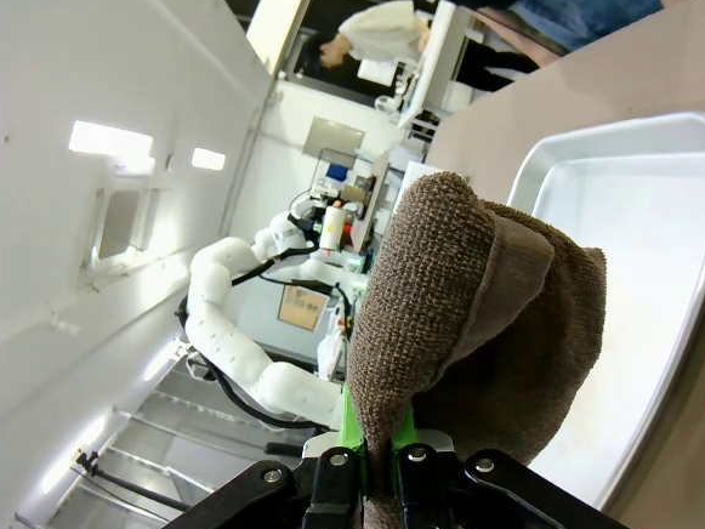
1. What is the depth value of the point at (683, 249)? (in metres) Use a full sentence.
Looking through the camera, the point at (683, 249) is about 0.234 m away.
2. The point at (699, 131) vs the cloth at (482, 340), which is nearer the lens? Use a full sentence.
Checking the point at (699, 131) against the cloth at (482, 340), the one with less depth is the cloth at (482, 340).
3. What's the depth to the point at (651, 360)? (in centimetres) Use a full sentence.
The estimated depth of the point at (651, 360) from the camera is 24.3 cm.
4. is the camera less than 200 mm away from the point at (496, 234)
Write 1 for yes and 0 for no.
1
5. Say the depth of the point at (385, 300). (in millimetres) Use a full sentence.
The distance from the camera to the point at (385, 300) is 107 mm.
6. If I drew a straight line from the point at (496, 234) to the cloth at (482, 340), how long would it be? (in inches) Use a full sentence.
Going straight from the point at (496, 234) to the cloth at (482, 340) covers 1.1 in.
